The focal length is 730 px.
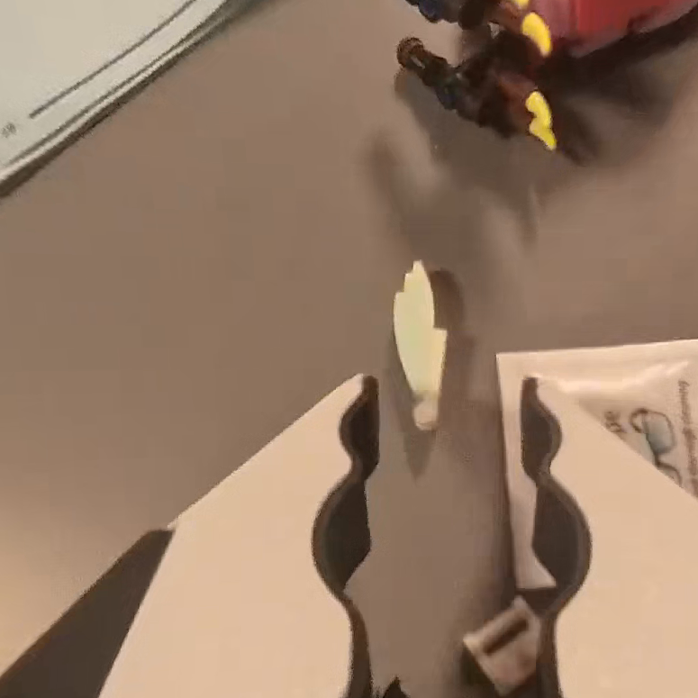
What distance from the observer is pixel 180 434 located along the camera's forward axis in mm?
177

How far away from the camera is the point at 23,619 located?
167 mm

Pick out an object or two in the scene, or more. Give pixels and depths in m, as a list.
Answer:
- white sachet [654,392]: 0.161 m

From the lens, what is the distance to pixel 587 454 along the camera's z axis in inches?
4.11

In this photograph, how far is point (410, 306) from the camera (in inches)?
6.74

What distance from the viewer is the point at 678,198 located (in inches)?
7.04

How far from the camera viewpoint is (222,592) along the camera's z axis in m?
0.085
